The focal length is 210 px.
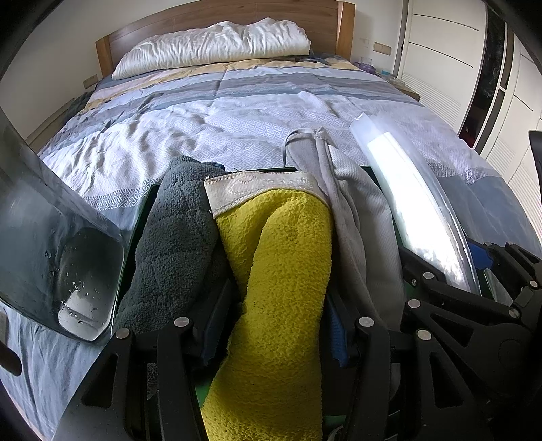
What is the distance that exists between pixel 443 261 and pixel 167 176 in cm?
21.1

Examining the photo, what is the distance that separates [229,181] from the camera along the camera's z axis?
129mm

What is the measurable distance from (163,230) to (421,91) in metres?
1.75

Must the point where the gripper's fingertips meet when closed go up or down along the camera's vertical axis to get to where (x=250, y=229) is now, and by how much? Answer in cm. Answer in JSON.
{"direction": "up", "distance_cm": 3.5}

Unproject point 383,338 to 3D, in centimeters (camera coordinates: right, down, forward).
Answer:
(4.2, 4.1, 6.3)

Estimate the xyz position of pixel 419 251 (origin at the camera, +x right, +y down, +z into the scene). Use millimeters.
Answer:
(108, 16, 125)

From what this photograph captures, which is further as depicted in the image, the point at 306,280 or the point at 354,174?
the point at 354,174

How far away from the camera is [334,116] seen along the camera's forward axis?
0.31m

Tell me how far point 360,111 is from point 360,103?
6.0cm

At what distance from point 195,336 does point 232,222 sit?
67 millimetres

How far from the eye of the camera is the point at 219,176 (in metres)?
0.14

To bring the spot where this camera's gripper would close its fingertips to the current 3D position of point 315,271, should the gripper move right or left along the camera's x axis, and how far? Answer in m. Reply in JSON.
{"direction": "right", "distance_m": 0.021}

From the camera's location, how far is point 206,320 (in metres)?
0.08

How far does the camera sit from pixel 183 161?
0.15 meters

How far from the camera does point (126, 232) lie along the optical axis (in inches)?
7.25

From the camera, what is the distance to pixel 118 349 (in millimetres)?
53

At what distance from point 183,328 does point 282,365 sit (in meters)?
0.04

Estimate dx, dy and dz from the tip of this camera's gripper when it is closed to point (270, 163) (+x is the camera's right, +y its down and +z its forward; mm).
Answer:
(-1, -108, 97)

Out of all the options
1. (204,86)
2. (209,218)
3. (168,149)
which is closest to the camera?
(209,218)

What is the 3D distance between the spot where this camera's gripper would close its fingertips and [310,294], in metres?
0.04

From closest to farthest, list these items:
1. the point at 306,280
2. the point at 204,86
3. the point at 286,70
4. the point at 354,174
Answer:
the point at 306,280, the point at 354,174, the point at 204,86, the point at 286,70

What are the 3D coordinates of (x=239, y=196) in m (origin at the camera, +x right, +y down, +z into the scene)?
(-0.019, -0.019, 0.123)

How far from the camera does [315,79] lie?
1.693ft

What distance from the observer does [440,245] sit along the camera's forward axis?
113 mm

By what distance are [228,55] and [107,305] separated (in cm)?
103.8

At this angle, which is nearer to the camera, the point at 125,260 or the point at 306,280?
the point at 306,280

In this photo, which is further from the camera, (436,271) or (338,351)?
(436,271)
